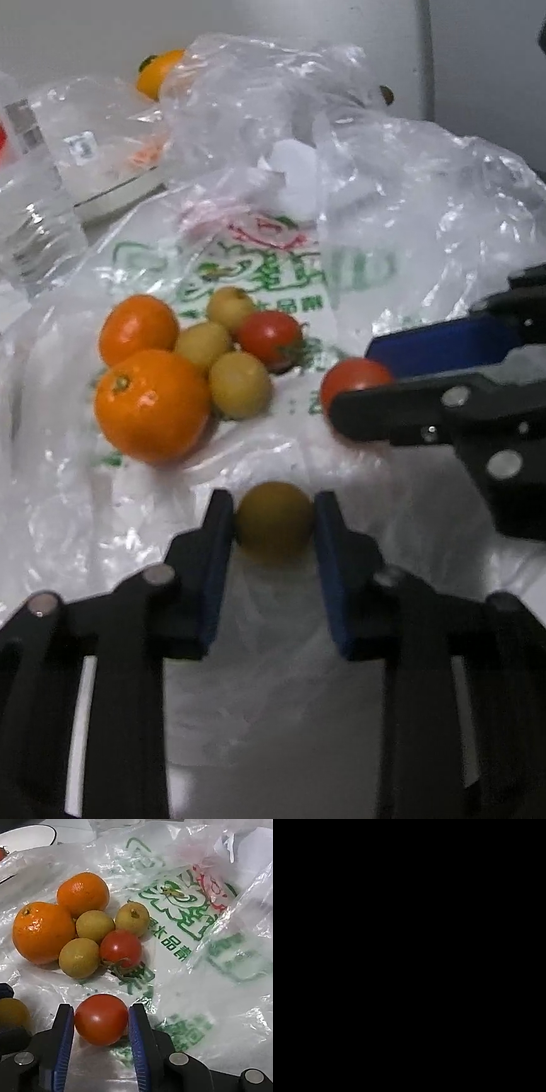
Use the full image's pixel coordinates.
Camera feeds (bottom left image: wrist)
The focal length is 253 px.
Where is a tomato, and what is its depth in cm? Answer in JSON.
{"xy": [101, 1019], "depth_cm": 11.6}
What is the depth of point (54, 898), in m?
0.21
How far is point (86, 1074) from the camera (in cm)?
11.8
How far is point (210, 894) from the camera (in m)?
0.17
